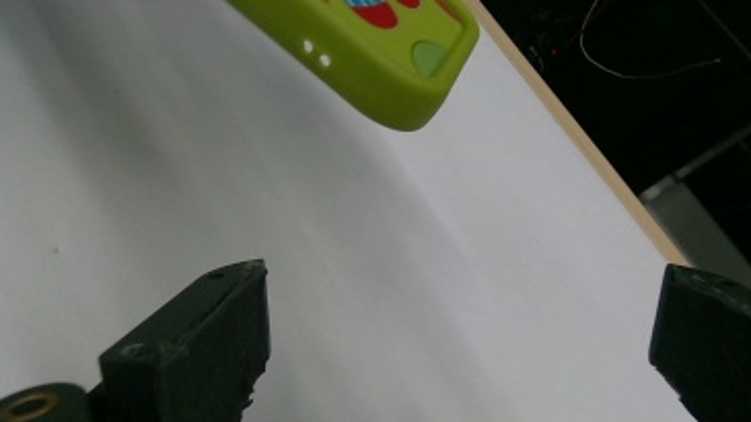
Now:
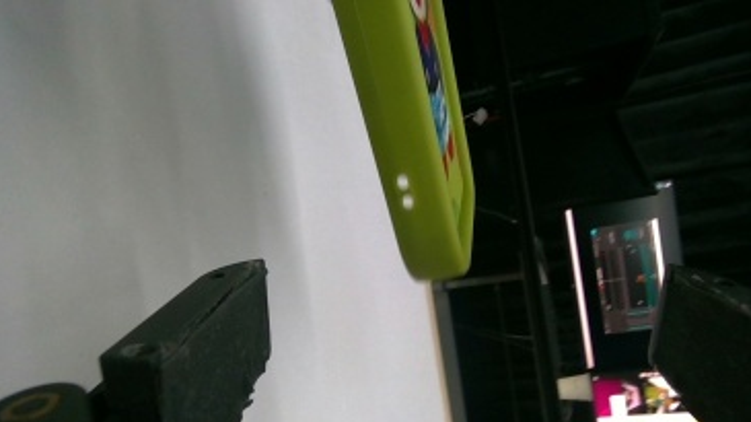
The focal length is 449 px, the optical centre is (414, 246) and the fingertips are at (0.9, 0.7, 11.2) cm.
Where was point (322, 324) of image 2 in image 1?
[483, 259]
